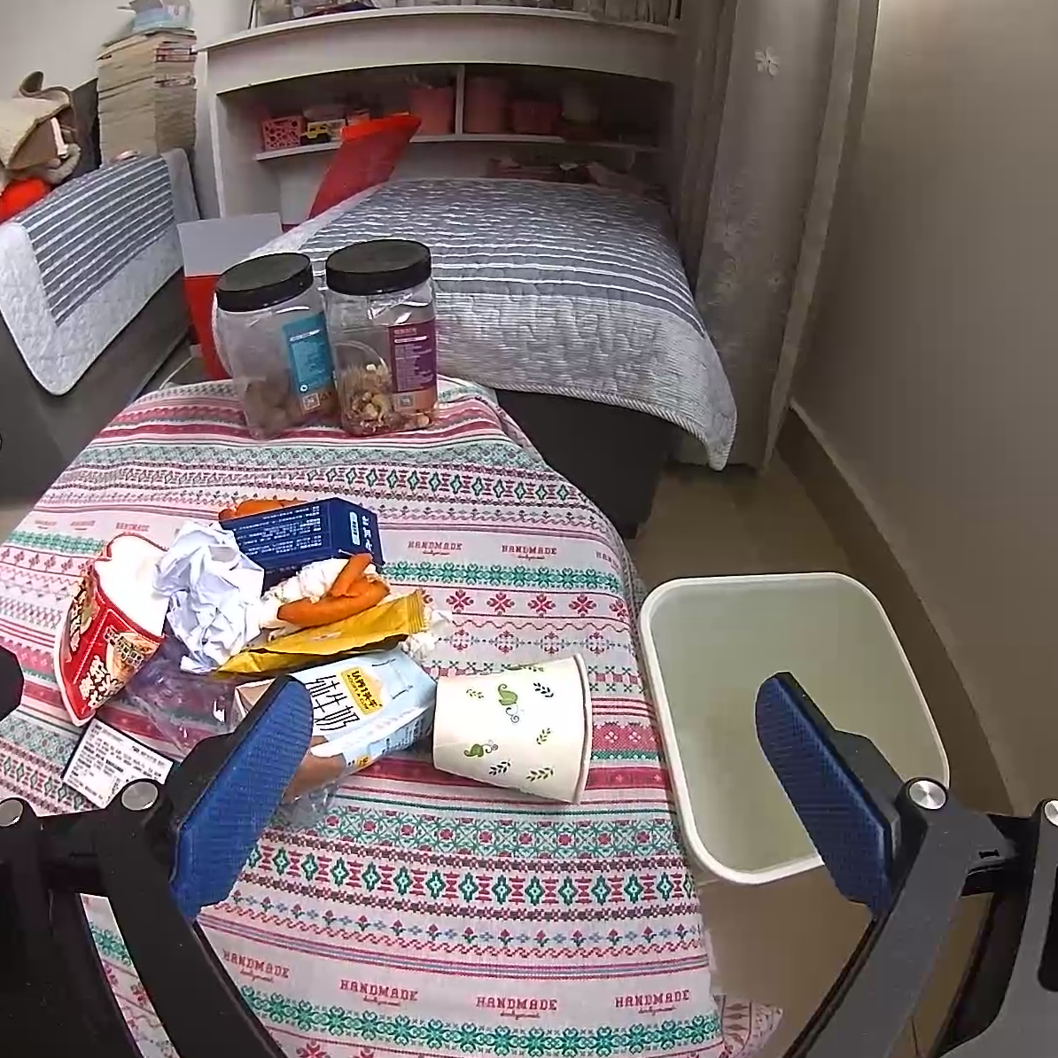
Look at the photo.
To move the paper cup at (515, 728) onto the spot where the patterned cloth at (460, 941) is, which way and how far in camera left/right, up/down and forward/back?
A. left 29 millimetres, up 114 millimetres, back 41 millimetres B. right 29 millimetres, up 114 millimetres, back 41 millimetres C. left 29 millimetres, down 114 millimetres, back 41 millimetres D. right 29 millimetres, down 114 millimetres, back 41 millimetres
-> C
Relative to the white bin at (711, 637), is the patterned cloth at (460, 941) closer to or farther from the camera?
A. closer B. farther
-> A
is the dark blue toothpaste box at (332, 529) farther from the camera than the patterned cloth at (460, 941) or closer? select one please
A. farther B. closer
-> A
